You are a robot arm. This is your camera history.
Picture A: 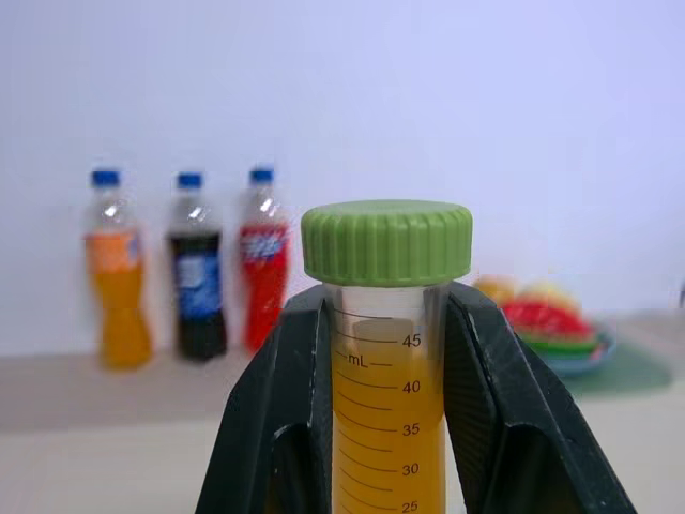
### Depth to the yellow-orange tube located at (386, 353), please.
8.3 centimeters

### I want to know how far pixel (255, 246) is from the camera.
52.8 centimeters

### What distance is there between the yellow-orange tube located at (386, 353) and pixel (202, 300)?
48.5 centimeters

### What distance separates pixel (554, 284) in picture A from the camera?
66.0 centimeters

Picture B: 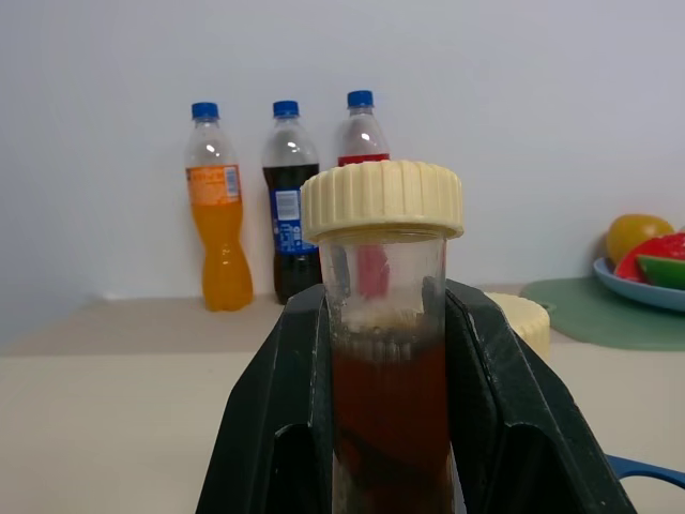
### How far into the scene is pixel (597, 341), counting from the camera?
37.3 centimeters

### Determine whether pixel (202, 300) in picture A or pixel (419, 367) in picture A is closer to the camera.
Pixel (419, 367) in picture A

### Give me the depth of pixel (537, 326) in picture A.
52.3 centimeters

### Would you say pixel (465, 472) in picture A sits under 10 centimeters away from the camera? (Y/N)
Y

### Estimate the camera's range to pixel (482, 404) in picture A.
6.4 centimeters

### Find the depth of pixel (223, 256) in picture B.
52.3 centimeters

